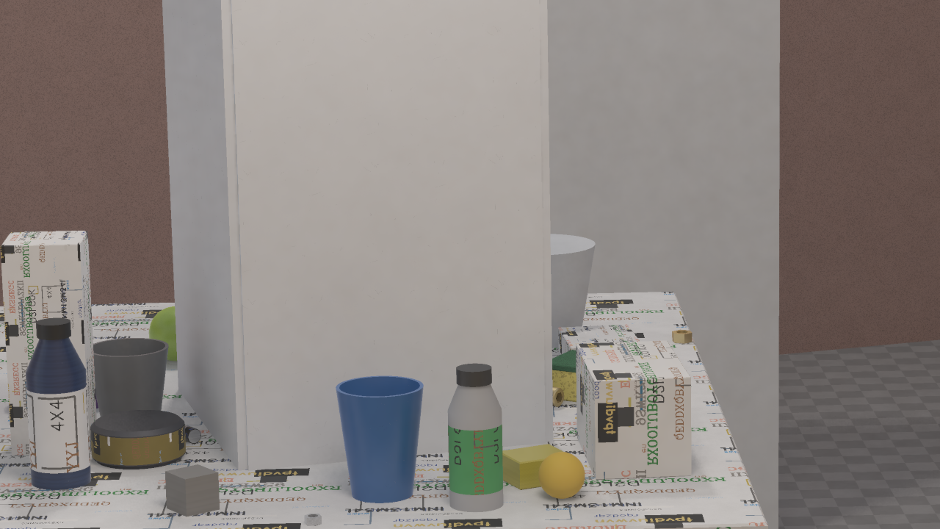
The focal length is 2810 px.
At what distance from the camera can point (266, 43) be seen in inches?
95.75

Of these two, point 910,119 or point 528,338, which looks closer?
point 528,338

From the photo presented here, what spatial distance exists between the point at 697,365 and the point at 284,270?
0.55 m

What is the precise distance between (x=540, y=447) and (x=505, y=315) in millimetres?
140

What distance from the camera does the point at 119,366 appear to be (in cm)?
261.3

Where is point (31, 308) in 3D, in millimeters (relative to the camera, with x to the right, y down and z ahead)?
(-396, 39, 2538)

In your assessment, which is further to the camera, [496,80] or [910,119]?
[910,119]

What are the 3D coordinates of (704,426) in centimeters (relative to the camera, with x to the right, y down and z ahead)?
(21.9, 15.1, 261.9)

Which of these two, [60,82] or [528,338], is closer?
[528,338]

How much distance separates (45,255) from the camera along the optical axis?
252.9 cm

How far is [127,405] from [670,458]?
526 millimetres

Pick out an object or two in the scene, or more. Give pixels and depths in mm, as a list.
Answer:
- can (138,439): 2503 mm
- nut (313,519): 2332 mm

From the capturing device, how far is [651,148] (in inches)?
179.66

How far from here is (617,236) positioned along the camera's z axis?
4.59 metres

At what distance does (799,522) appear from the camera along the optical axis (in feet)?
15.79

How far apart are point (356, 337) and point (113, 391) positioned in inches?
10.47

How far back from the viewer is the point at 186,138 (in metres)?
2.64

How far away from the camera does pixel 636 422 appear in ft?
8.01
